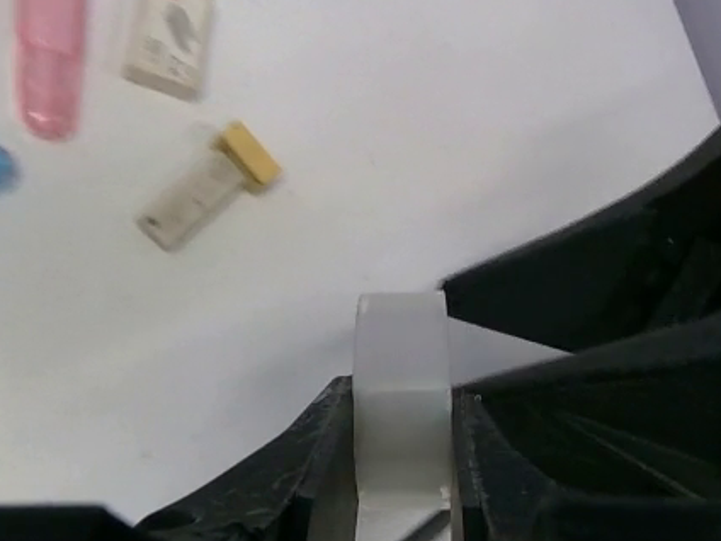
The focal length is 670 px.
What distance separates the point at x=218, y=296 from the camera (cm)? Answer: about 33.8cm
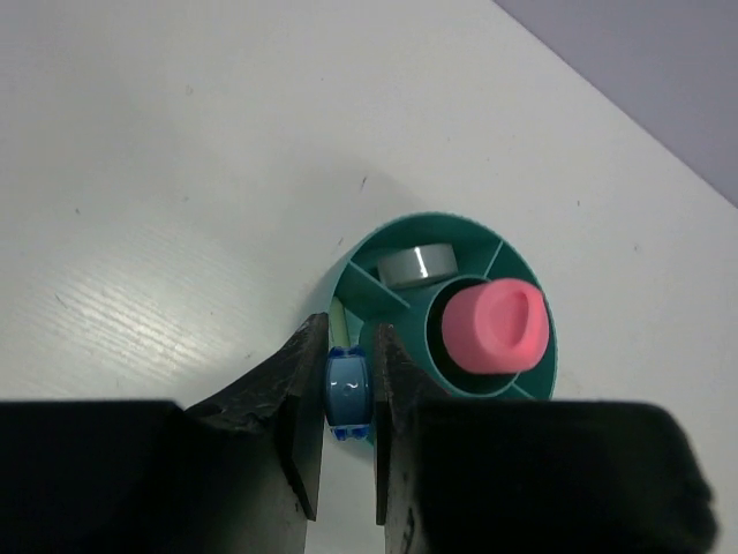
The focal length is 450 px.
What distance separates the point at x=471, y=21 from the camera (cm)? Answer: about 44.6cm
